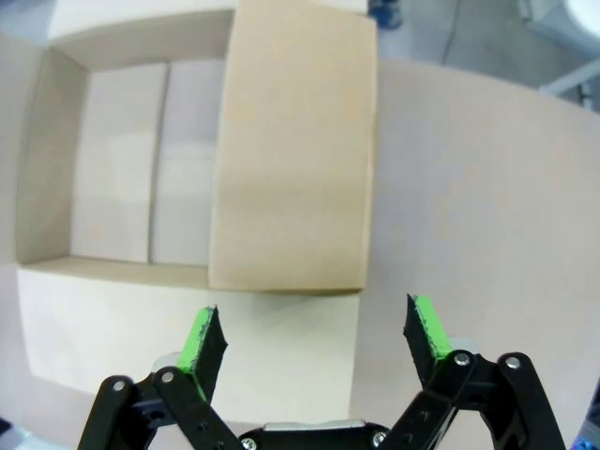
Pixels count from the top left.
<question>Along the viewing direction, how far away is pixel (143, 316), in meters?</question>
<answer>about 0.270 m</answer>
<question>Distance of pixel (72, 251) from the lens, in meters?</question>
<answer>about 0.370 m</answer>
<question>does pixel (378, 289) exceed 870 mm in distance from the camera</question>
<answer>no</answer>
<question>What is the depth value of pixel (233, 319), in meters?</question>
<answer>about 0.269 m</answer>
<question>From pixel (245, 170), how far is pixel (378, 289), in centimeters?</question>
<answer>about 22.1 cm</answer>
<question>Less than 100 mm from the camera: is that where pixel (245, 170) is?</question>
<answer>no</answer>
